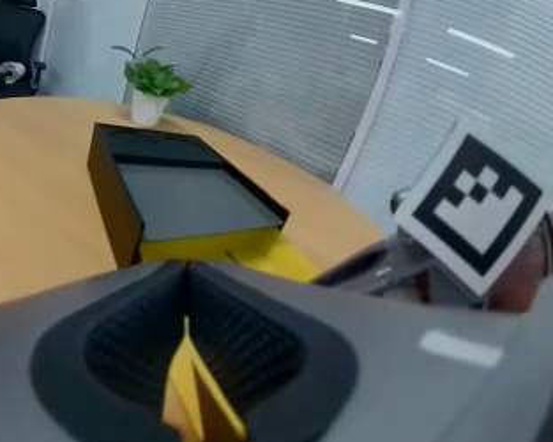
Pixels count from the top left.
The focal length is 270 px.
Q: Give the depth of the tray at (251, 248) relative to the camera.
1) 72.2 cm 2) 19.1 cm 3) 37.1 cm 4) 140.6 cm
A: 3) 37.1 cm
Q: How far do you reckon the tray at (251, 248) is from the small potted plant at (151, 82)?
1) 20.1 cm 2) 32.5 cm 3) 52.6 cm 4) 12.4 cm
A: 3) 52.6 cm
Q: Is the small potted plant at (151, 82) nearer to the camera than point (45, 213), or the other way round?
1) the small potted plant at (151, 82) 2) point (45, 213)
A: 2) point (45, 213)
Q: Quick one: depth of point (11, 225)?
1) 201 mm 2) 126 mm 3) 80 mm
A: 1) 201 mm
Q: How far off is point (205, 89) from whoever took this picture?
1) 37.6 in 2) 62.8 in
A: 1) 37.6 in
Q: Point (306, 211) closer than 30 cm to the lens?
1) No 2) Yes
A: 1) No
